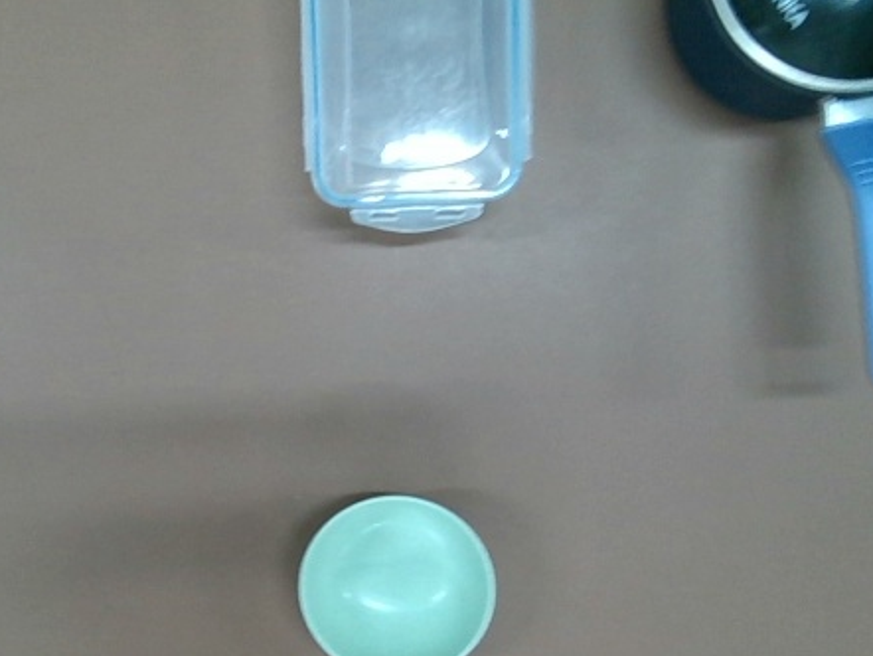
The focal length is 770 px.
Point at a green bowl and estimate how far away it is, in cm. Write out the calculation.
Pixel: (397, 585)
Endpoints: (299, 588), (494, 588)
Span in pixels = 494 - 299 = 195 px
True span ≈ 13.9 cm
Depth = focal length · true span / span in pixels = 770 · 13.9 / 195 = 54.9 cm
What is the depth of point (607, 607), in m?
0.572
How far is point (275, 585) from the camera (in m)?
0.592
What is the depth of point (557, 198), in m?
0.537
